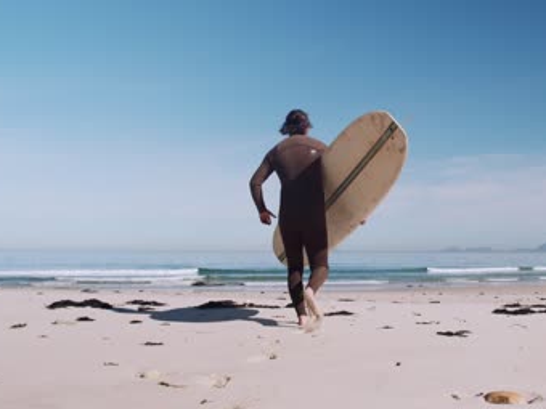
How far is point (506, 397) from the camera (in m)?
2.950
